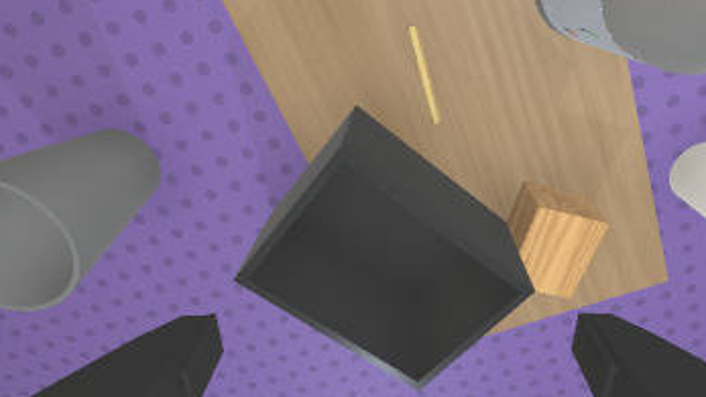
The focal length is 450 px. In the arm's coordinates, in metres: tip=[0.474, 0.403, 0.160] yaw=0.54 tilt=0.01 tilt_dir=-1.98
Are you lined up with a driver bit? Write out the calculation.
Driver bit: pixel (424, 74)
Where the gripper would land: (401, 102)
Error right in the image ≈ 0.015 m
Error up in the image ≈ 0.020 m
Image right, in the arm's axes = (cos(yaw), sin(yaw)) = (cos(0.54), sin(0.54)) = (0.858, 0.514)
Image up, in the arm's axes = (-sin(yaw), cos(yaw)) = (-0.514, 0.858)
Move = error right × image right + error up × image up = 0.015 × (0.858, 0.514) + 0.020 × (-0.514, 0.858) = (0.003, 0.025) m
Target = tip + move = (0.474, 0.403) + (0.003, 0.025) = (0.477, 0.428) m
Length of the move = √(0.003² + 0.025²) = 0.025 m
Lined up (within 0.02 m)? 0.025 ≥ 0.02, so no
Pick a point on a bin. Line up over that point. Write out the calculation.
Bin: pixel (387, 255)
Where the gripper would land: (401, 102)
Error right in the image ≈ -0.011 m
Error up in the image ≈ -0.119 m
Image right, in the arm's axes = (cos(yaw), sin(yaw)) = (cos(0.54), sin(0.54)) = (0.858, 0.514)
Image up, in the arm's axes = (-sin(yaw), cos(yaw)) = (-0.514, 0.858)
Move = error right × image right + error up × image up = -0.011 × (0.858, 0.514) + (-0.119) × (-0.514, 0.858) = (0.052, -0.108) m
Target = tip + move = (0.474, 0.403) + (0.052, -0.108) = (0.526, 0.295) m
Length of the move = √(0.052² + (-0.108)²) = 0.120 m
Lined up before moving (within 0.02 m)? 0.120 ≥ 0.02, so no
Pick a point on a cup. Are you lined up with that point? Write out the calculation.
Cup: pixel (17, 235)
Where the gripper would land: (401, 102)
Error right in the image ≈ -0.230 m
Error up in the image ≈ -0.063 m
Image right, in the arm's axes = (cos(yaw), sin(yaw)) = (cos(0.54), sin(0.54)) = (0.858, 0.514)
Image up, in the arm's axes = (-sin(yaw), cos(yaw)) = (-0.514, 0.858)
Move = error right × image right + error up × image up = -0.230 × (0.858, 0.514) + (-0.063) × (-0.514, 0.858) = (-0.165, -0.172) m
Target = tip + move = (0.474, 0.403) + (-0.165, -0.172) = (0.309, 0.231) m
Length of the move = √((-0.165)² + (-0.172)²) = 0.238 m
Lined up (within 0.02 m)? 0.238 ≥ 0.02, so no
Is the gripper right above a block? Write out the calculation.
Block: pixel (556, 237)
Where the gripper would land: (401, 102)
Error right in the image ≈ 0.102 m
Error up in the image ≈ -0.080 m
Image right, in the arm's axes = (cos(yaw), sin(yaw)) = (cos(0.54), sin(0.54)) = (0.858, 0.514)
Image up, in the arm's axes = (-sin(yaw), cos(yaw)) = (-0.514, 0.858)
Move = error right × image right + error up × image up = 0.102 × (0.858, 0.514) + (-0.080) × (-0.514, 0.858) = (0.129, -0.016) m
Target = tip + move = (0.474, 0.403) + (0.129, -0.016) = (0.603, 0.387) m
Length of the move = √(0.129² + (-0.016)²) = 0.130 m
Lined up (within 0.02 m)? 0.130 ≥ 0.02, so no
